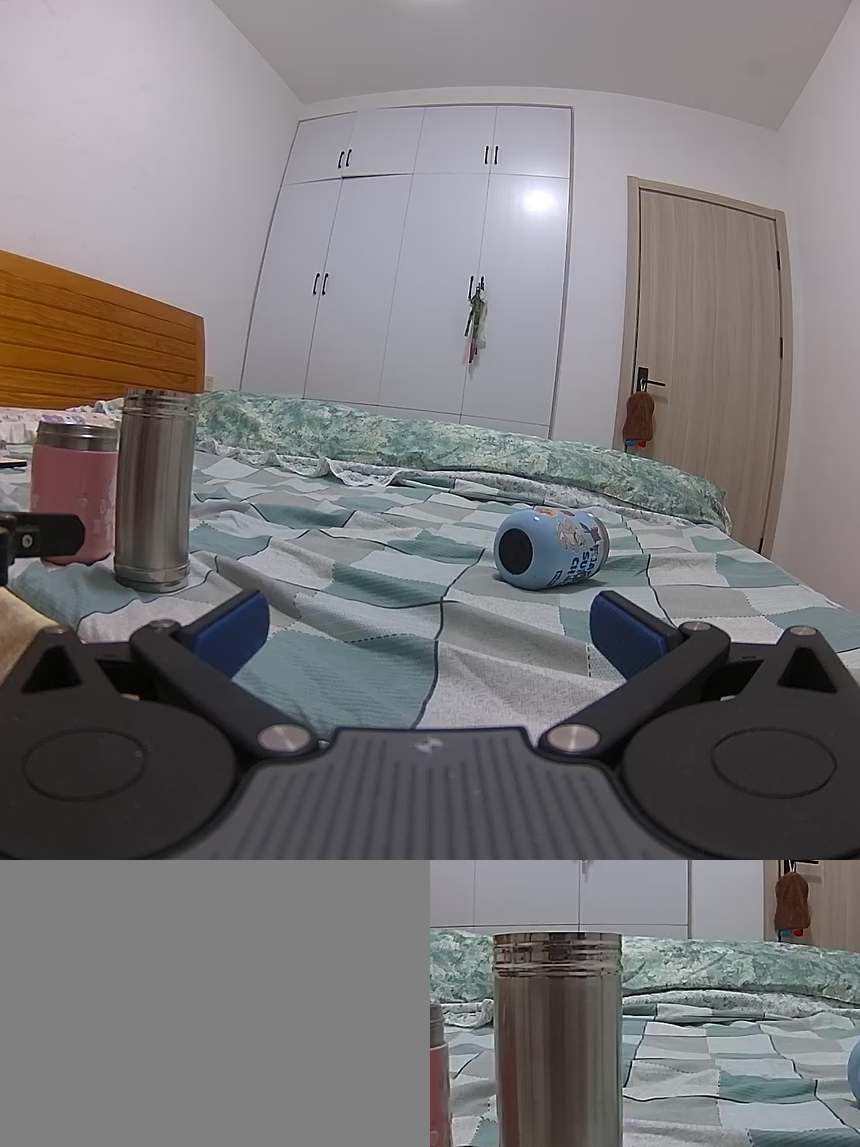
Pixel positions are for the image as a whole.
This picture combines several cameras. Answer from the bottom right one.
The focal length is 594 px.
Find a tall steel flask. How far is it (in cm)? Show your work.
Pixel: (560, 1086)
Edges: (496, 1092), (621, 1089)
Size in pixels = sqrt((621 - 496)**2 + (1092 - 1089)**2) = 125 px
Real size ~ 5.7 cm
Depth = focal length * real size / size in pixels = 594 * 5.7 / 125 = 27.1 cm
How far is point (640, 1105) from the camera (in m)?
0.51
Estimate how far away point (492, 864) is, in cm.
223.1
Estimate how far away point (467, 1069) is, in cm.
64.3
